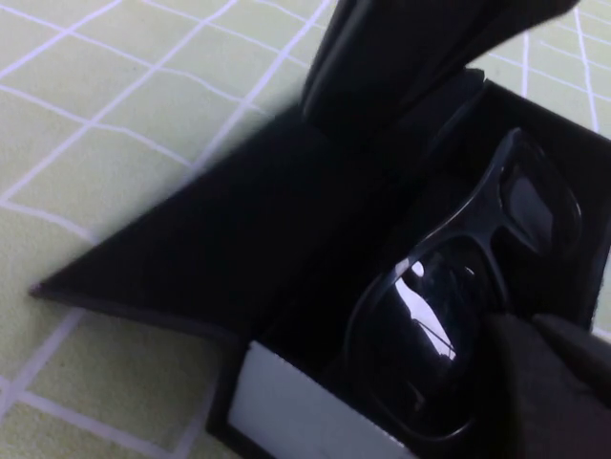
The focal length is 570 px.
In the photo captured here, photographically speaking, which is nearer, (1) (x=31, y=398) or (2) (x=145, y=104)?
(1) (x=31, y=398)

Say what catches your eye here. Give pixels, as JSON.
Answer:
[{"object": "glasses", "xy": [458, 316]}]

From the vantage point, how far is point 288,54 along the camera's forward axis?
0.27 meters

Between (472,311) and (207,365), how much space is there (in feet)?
0.22

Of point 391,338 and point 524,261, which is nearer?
point 391,338

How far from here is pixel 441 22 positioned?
0.14 m

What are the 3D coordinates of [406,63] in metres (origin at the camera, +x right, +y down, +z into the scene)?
(0.027, -0.046, 0.152)

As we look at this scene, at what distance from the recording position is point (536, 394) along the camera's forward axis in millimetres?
82

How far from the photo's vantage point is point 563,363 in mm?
92

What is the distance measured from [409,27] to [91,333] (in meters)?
0.11

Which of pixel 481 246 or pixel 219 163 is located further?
pixel 219 163

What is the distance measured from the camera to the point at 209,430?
0.438 ft

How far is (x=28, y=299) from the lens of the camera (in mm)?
145

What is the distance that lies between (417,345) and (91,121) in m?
0.14

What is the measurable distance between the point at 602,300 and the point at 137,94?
0.18 metres

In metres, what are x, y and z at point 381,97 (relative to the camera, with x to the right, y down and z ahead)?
(0.022, -0.038, 0.158)

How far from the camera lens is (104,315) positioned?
0.15m

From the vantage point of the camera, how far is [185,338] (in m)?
0.15
